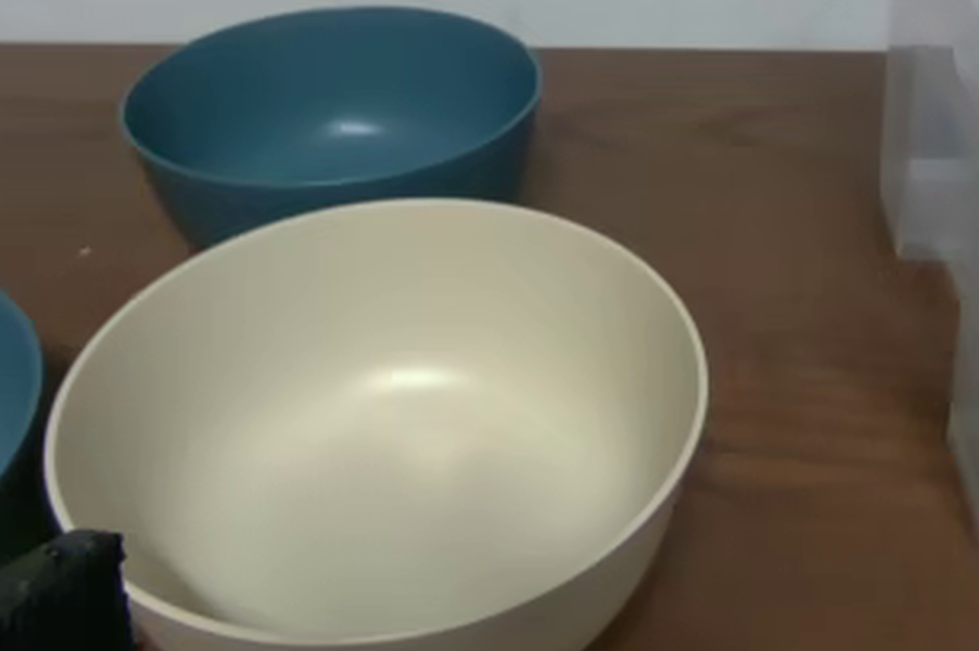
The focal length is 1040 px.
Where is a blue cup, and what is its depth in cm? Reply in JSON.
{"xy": [352, 103], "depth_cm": 48.2}
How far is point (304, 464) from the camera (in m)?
0.316
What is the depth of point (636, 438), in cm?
29.3
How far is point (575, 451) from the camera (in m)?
0.313
